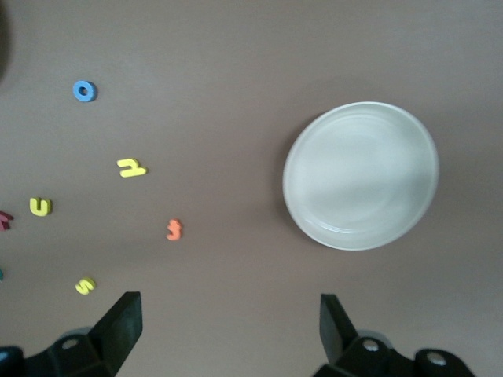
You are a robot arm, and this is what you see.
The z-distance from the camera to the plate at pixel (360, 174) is 41 cm.
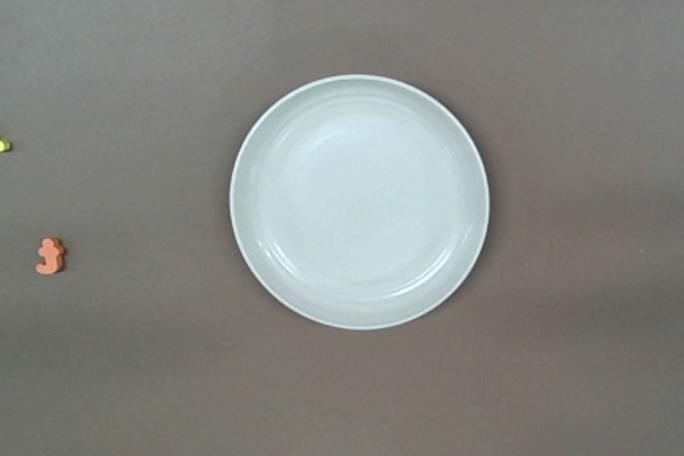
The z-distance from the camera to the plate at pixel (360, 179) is 50 cm.
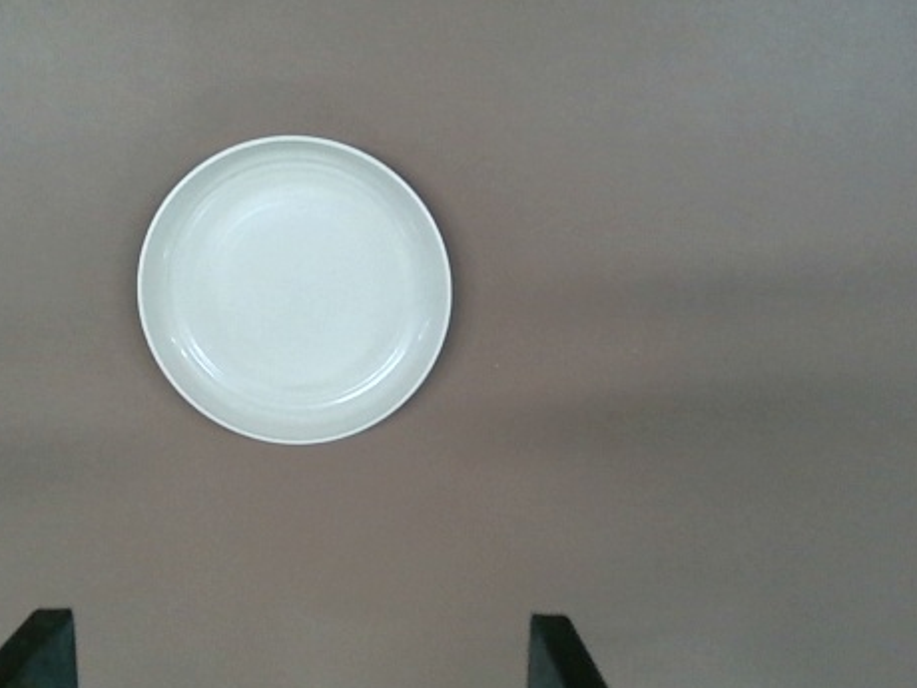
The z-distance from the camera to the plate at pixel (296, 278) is 50 cm.
